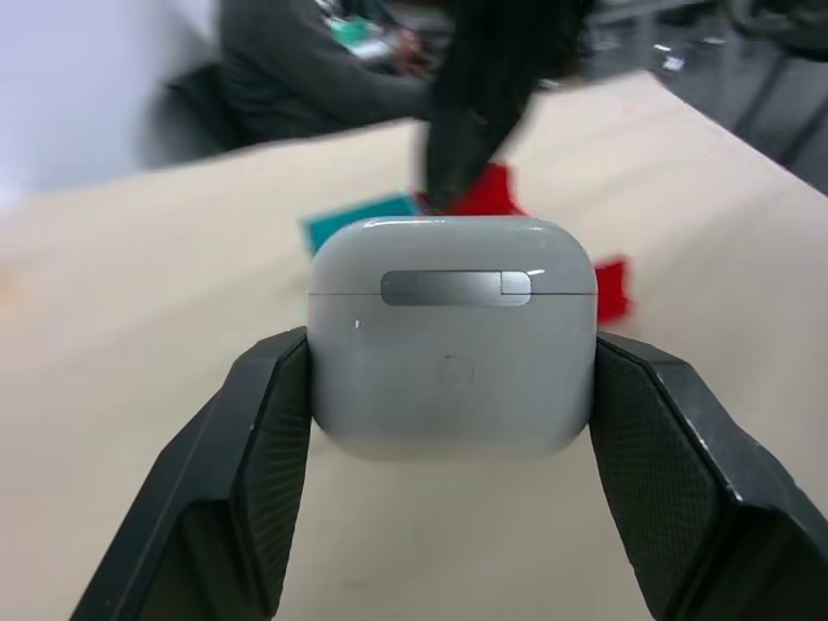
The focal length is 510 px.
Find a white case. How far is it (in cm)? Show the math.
Pixel: (453, 337)
Opposite edges: (308, 338), (595, 338)
Apparent span = 595 − 308 = 287 px
True span ≈ 5.1 cm
Distance = focal length × true span ÷ apparent span = 510 × 5.1 ÷ 287 = 9.1 cm
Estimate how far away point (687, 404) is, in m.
0.068
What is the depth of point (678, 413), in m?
0.066
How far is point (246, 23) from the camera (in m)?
0.879
